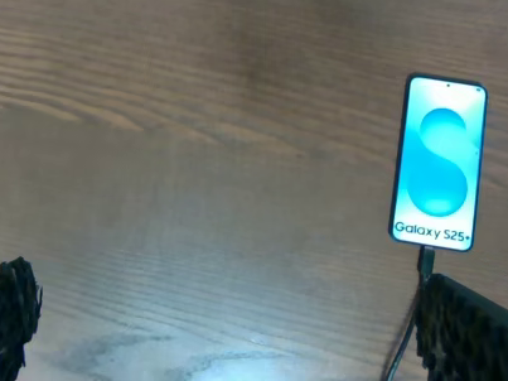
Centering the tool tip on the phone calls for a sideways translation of 20 cm to the right.
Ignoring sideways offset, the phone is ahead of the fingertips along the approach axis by 28 cm.
